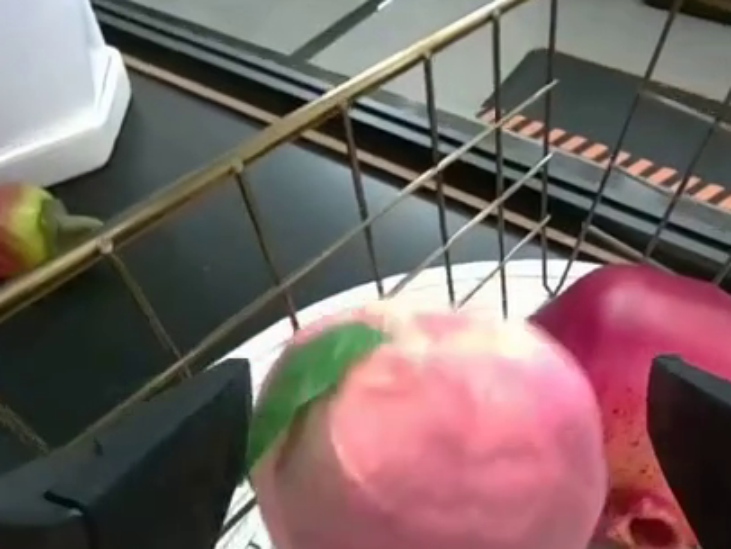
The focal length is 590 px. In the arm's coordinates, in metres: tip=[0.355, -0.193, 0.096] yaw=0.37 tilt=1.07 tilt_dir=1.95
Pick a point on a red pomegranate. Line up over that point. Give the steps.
Red pomegranate: at (638, 321)
Going straight down, the gripper lands at: (461, 388)
Error right in the picture ≈ 0.051 m
Error up in the picture ≈ 0.036 m
Picture right, in the arm's axes = (cos(yaw), sin(yaw)) = (cos(0.37), sin(0.37)) = (0.932, 0.362)
Picture up, in the arm's axes = (-sin(yaw), cos(yaw)) = (-0.362, 0.932)
Move = error right * picture right + error up * picture up = 0.051 * (0.932, 0.362) + 0.036 * (-0.362, 0.932) = (0.035, 0.052) m
Goal = tip + move = (0.355, -0.193) + (0.035, 0.052) = (0.390, -0.141) m
Distance to move = sqrt(0.035^2 + 0.052^2) = 0.063 m
Lined up before the move (within 0.02 m)? 0.063 >= 0.02, so no
